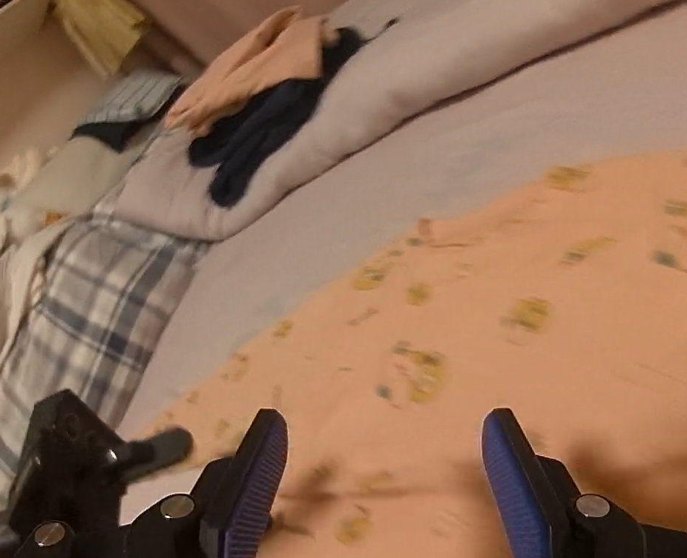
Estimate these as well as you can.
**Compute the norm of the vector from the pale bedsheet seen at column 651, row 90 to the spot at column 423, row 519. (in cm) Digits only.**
31.0

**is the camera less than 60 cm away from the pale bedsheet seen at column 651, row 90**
Yes

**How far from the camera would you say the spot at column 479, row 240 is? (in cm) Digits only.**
29.1

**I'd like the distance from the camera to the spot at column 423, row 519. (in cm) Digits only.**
19.2

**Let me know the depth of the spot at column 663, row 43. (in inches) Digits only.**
10.3

